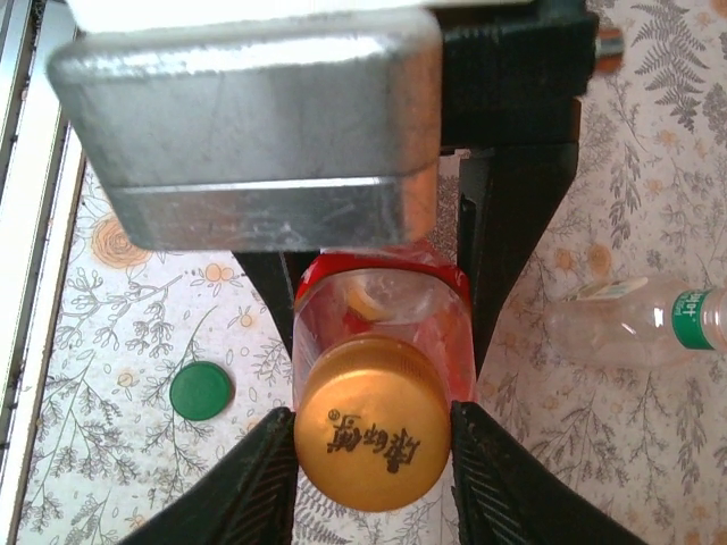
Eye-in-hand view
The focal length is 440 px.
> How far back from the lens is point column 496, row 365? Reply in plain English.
The estimated depth of point column 496, row 365 from the camera is 373 millimeters.
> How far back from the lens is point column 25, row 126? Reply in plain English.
The estimated depth of point column 25, row 126 from the camera is 299 millimeters.
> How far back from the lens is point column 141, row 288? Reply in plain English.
The estimated depth of point column 141, row 288 from the camera is 309 millimeters.
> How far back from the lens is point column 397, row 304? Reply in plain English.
The estimated depth of point column 397, row 304 from the camera is 108 millimeters.
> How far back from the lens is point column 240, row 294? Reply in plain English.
The estimated depth of point column 240, row 294 from the camera is 326 millimeters.
